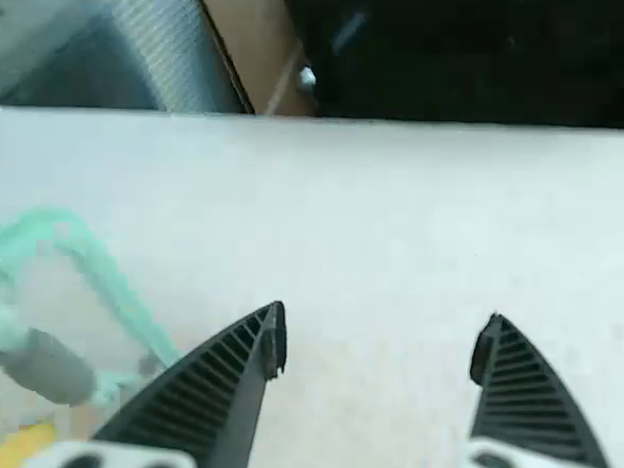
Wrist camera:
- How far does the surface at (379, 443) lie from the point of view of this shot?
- 29.0 cm.
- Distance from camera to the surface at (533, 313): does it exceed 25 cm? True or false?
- True.
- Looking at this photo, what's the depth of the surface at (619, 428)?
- 27.6 cm.
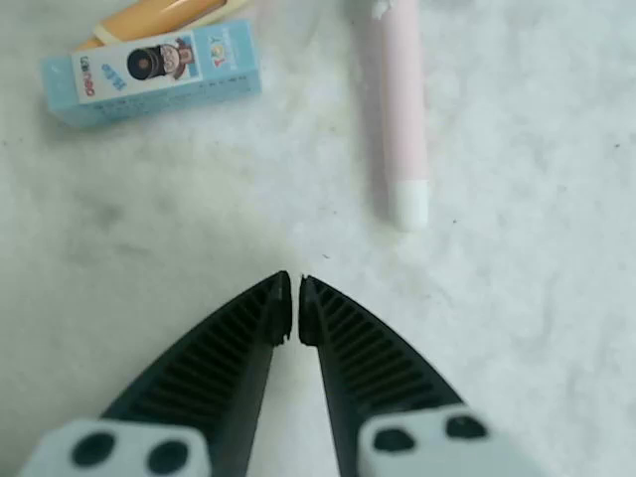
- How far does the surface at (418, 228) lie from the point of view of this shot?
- 17.2 cm.
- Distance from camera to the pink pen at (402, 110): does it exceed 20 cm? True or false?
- False.
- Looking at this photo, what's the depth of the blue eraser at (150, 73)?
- 15.1 cm.
